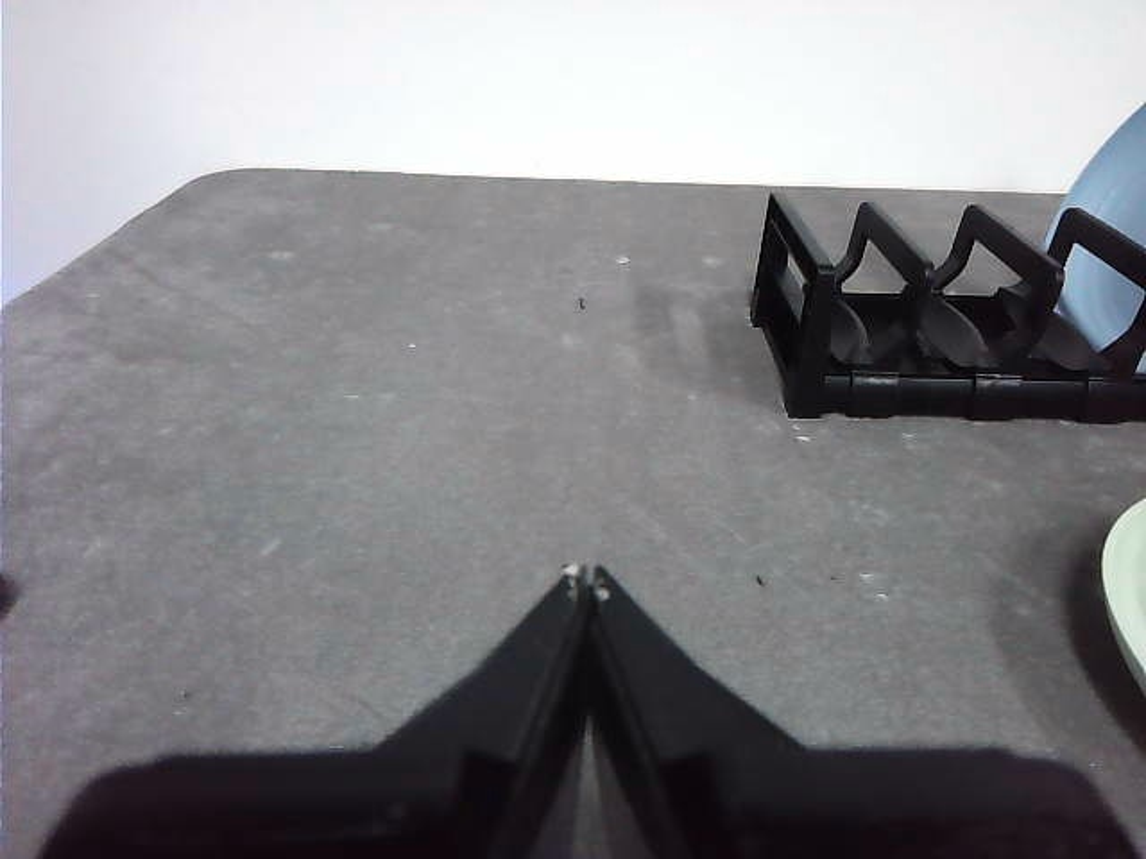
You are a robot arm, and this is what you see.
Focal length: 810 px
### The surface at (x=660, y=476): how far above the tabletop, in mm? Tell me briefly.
Its height is 0 millimetres.

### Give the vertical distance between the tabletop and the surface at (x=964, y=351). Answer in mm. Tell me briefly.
Its height is 28 millimetres.

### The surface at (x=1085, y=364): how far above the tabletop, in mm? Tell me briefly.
Its height is 23 millimetres.

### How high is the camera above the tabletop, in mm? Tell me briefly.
It's 214 millimetres up.

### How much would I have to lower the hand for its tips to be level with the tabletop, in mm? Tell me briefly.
I'd estimate 119 millimetres.

